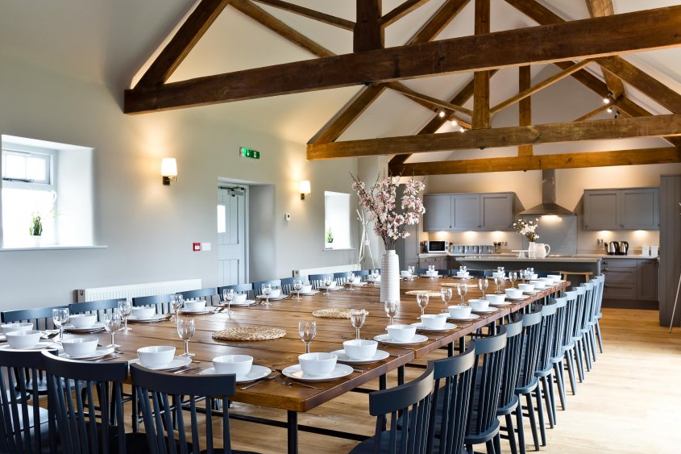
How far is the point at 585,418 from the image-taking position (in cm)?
410

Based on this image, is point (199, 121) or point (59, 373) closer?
point (59, 373)

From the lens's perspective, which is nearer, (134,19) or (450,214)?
(134,19)

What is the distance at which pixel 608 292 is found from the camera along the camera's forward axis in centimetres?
1001

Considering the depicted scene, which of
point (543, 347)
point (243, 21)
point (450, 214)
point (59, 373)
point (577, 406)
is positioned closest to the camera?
point (59, 373)

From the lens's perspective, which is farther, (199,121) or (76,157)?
(199,121)

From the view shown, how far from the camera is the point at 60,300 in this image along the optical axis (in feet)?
17.0

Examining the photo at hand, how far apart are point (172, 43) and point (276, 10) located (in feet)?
4.01

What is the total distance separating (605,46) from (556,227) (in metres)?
7.37

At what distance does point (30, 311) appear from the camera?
11.9ft

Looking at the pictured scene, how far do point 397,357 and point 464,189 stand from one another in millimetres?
10158

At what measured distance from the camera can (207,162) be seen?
271 inches

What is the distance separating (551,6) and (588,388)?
487cm

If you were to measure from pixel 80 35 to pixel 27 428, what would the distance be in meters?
3.80

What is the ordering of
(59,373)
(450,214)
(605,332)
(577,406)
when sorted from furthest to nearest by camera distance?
(450,214) → (605,332) → (577,406) → (59,373)

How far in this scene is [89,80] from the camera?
18.2 ft

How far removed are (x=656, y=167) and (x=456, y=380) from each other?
32.5 feet

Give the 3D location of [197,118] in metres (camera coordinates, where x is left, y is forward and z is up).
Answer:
(1.56, 6.74, 1.18)

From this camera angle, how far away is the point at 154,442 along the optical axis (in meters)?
1.92

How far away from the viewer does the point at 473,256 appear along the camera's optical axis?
30.7 ft

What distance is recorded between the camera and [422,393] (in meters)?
1.79

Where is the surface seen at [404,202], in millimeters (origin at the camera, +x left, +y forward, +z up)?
(-431, 4076, 168)

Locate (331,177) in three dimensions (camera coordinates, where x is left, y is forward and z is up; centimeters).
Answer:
(13, 947, 76)
